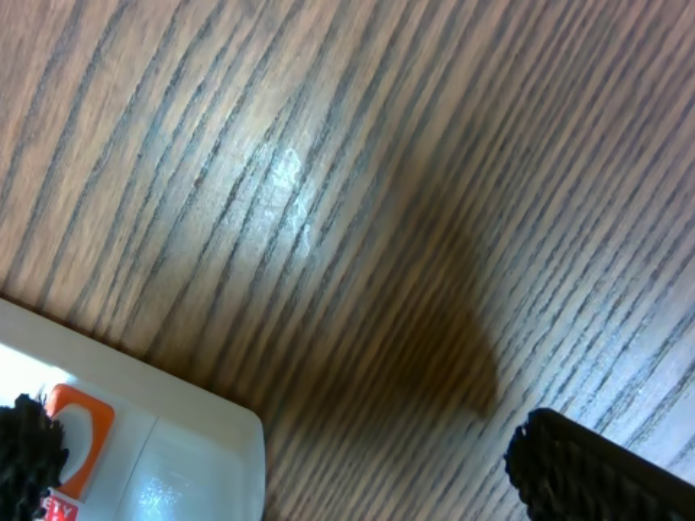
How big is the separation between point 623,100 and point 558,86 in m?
0.013

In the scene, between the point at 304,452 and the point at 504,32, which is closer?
the point at 504,32

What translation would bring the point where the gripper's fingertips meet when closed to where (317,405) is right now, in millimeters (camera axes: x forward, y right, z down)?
(21, 3, 1)

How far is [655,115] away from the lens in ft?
0.327

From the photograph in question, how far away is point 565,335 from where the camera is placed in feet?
0.358

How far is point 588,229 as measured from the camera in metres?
0.105

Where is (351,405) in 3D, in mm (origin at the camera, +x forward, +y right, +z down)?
(115, 1, 35)

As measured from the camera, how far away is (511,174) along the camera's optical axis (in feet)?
0.338

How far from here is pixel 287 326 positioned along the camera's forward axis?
11.2cm

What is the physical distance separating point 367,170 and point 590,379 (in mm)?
69

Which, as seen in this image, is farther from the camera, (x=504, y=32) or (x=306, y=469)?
(x=306, y=469)

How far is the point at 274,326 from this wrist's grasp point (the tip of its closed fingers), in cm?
2.7

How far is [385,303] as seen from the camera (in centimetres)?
11.0

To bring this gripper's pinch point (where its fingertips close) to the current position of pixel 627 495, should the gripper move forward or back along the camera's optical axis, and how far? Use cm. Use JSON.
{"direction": "back", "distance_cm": 2.2}

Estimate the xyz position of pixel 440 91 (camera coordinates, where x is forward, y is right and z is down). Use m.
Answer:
(0.100, 0.019, -0.035)

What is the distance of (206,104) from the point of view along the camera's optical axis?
10.3 cm

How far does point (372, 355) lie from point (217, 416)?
3.8 centimetres

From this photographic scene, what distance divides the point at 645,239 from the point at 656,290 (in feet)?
0.037

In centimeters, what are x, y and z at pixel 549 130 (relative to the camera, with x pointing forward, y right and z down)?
(10.1, 4.1, -2.7)

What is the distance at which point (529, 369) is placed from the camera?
111 millimetres

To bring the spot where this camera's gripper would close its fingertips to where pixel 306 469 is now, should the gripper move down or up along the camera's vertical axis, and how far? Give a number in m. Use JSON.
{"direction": "down", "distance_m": 0.019}

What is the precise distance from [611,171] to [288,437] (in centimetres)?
9.5

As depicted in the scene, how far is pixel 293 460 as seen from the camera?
4.69 inches

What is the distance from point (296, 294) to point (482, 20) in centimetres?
7.0
